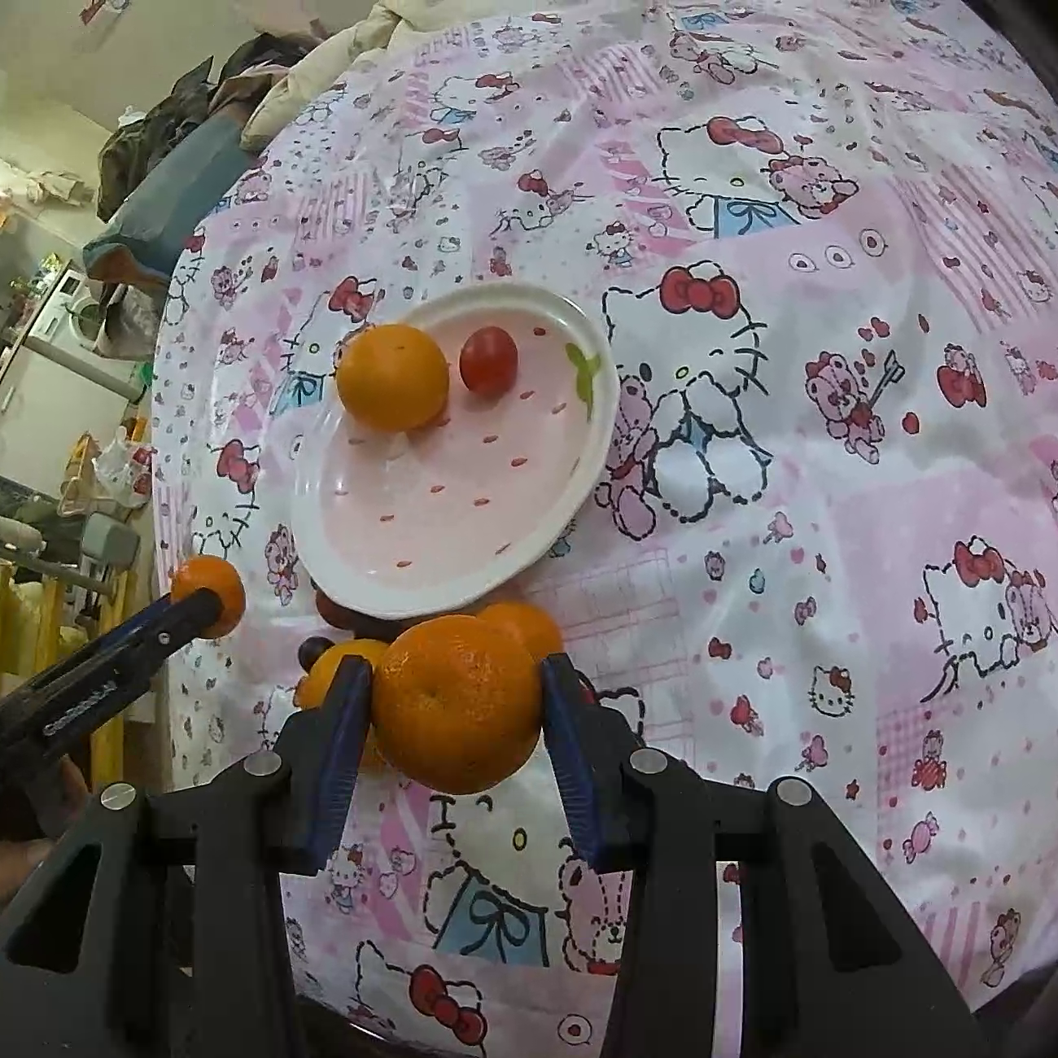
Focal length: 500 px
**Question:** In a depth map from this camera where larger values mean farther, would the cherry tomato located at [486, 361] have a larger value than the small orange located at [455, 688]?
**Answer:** Yes

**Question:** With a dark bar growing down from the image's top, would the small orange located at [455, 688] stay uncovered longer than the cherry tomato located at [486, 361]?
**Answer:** Yes

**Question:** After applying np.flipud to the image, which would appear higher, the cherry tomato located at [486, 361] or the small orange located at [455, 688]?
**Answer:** The small orange

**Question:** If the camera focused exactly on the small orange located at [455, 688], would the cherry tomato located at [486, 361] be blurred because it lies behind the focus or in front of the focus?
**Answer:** Behind the focus

